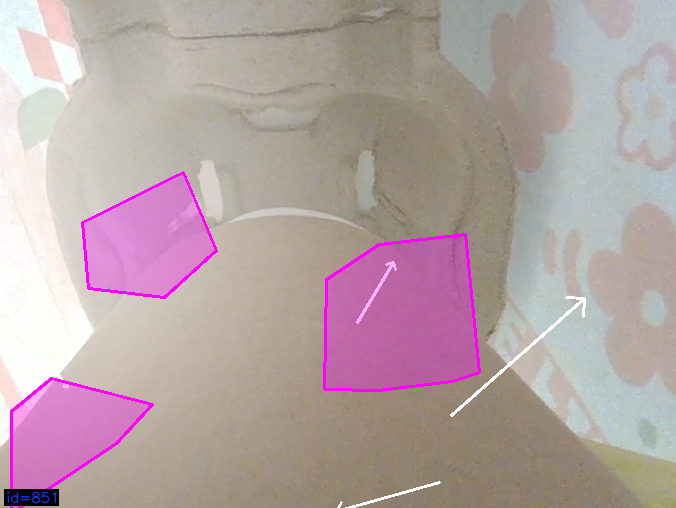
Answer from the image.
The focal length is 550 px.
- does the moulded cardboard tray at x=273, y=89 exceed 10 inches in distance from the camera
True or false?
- False
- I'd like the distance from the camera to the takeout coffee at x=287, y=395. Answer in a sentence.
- Along the camera's viewing axis, the takeout coffee at x=287, y=395 is 2.4 inches out.
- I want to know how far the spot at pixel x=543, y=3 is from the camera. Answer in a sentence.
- In camera coordinates, the spot at pixel x=543, y=3 has a depth of 6.6 inches.
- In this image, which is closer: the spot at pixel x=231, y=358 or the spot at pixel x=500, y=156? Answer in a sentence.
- Between the spot at pixel x=231, y=358 and the spot at pixel x=500, y=156, the one closer to the camera is the spot at pixel x=231, y=358.
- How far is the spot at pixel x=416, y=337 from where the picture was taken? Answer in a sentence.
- Looking through the camera, the spot at pixel x=416, y=337 is about 3.0 inches away.
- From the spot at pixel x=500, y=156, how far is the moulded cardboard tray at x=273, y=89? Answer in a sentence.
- The segment joining the spot at pixel x=500, y=156 and the moulded cardboard tray at x=273, y=89 has a length of 2.0 inches.
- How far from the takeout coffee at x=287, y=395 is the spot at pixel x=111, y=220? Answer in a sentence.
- Going straight from the spot at pixel x=111, y=220 to the takeout coffee at x=287, y=395 covers 3.0 inches.
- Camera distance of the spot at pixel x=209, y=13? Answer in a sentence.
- In this image, the depth of the spot at pixel x=209, y=13 is roughly 4.2 inches.
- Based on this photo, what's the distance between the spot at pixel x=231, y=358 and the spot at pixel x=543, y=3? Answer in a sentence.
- The spot at pixel x=231, y=358 and the spot at pixel x=543, y=3 sit about 6.0 inches from each other.
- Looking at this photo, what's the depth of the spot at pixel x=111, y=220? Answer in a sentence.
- In camera coordinates, the spot at pixel x=111, y=220 has a depth of 4.7 inches.
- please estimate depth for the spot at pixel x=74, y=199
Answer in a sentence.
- The picture puts the spot at pixel x=74, y=199 at a depth of 4.6 inches.
